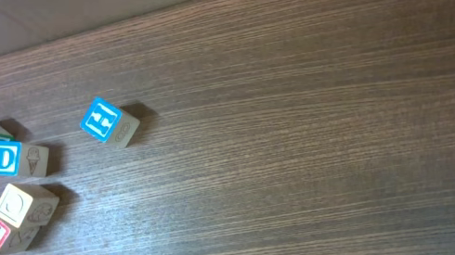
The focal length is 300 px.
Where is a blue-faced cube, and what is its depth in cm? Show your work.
Position in the image: (110, 124)
Edge pixels: (100, 140), (118, 108)
Span in pixels = sqrt((118 - 100)^2 + (140 - 108)^2) = 37 px
Physical span: about 3.1 cm
Depth = focal length * physical span / span in pixels = 300 * 3.1 / 37 = 25.1 cm
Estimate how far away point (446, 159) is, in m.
0.24
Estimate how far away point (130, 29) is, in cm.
29.1
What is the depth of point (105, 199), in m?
0.28
